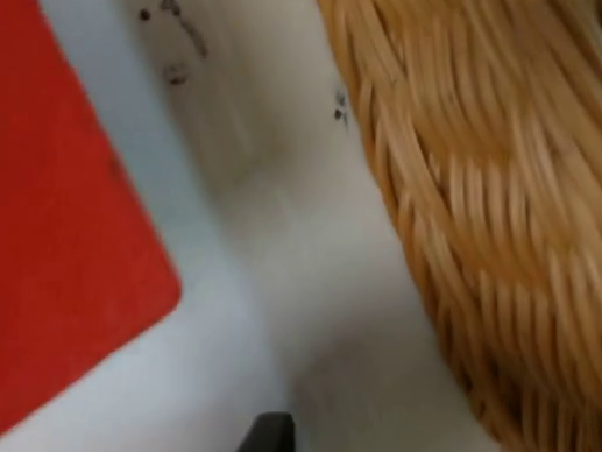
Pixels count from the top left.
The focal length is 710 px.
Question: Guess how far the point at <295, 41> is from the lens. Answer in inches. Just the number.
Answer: 6.0

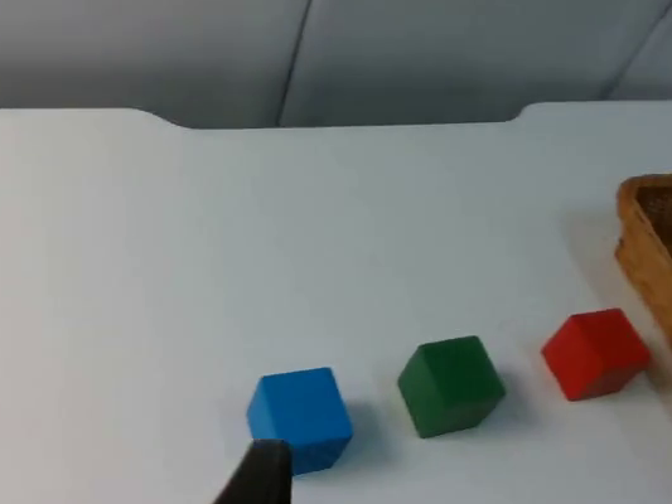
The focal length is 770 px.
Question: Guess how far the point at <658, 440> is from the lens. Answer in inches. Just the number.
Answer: 23.4

